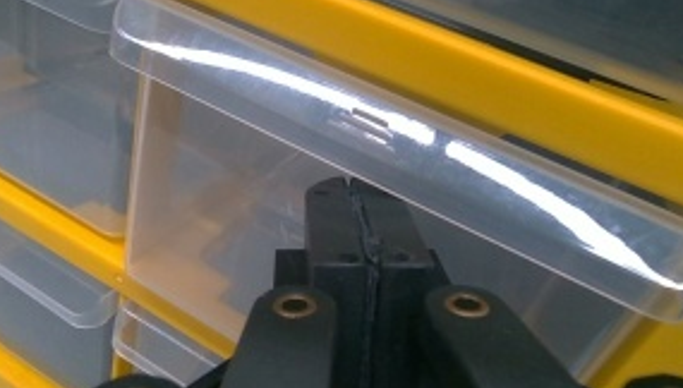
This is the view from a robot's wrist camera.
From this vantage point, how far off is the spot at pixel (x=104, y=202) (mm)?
The spot at pixel (x=104, y=202) lies at roughly 150 millimeters from the camera.
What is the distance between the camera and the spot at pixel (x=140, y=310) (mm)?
The spot at pixel (x=140, y=310) appears at a camera distance of 156 millimeters.
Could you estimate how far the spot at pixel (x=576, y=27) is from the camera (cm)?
The distance between the lens and the spot at pixel (x=576, y=27) is 9.0 centimeters.
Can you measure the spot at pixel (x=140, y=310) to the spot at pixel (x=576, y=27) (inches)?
In the real scene, the spot at pixel (x=140, y=310) and the spot at pixel (x=576, y=27) are separated by 5.4 inches, point to point.
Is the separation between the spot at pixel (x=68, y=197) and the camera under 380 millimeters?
yes
